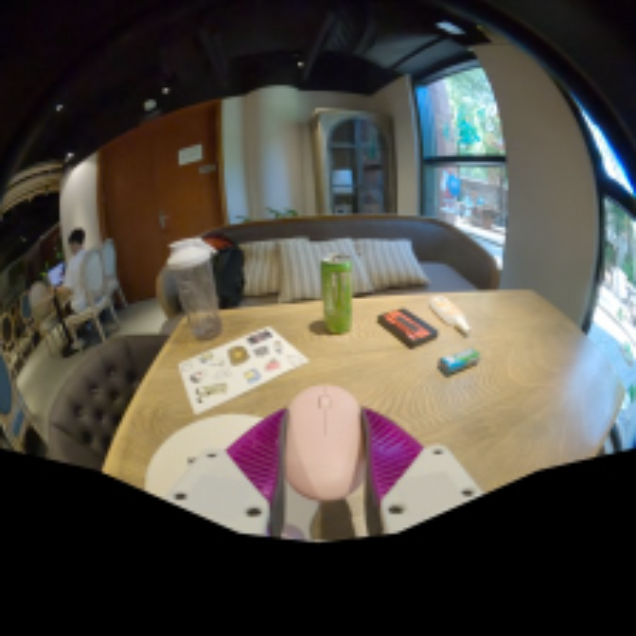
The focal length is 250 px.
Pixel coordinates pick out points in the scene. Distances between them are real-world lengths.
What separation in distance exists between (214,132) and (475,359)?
329.1 cm

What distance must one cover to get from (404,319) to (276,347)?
0.270m

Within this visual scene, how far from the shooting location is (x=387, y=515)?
57 mm

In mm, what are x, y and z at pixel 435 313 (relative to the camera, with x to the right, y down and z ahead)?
(278, -9, 544)

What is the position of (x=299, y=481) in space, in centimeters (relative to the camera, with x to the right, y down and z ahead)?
(-1.0, 8.6, 11.0)

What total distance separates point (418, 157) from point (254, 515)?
2.634 metres

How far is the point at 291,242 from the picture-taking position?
1352 mm

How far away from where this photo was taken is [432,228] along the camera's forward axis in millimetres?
1443

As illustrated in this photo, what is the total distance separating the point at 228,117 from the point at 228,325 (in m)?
2.879

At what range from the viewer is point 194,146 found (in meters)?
2.173

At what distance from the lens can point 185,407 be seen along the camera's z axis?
337mm

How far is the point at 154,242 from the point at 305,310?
117.69 inches

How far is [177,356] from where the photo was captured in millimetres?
460

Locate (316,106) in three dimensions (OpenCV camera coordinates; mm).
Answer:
(-22, -2481, 2112)

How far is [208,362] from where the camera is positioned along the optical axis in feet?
1.443

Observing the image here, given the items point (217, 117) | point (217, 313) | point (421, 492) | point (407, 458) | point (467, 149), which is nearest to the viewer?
point (421, 492)

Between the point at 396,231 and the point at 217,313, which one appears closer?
the point at 217,313

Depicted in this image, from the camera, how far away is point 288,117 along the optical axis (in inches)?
84.57

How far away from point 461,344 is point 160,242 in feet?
10.769

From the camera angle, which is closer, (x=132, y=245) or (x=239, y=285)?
(x=239, y=285)

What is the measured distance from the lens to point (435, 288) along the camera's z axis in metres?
1.131

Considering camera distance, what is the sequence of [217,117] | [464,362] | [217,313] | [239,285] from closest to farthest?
[464,362], [217,313], [239,285], [217,117]

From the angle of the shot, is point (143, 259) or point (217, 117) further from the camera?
point (143, 259)
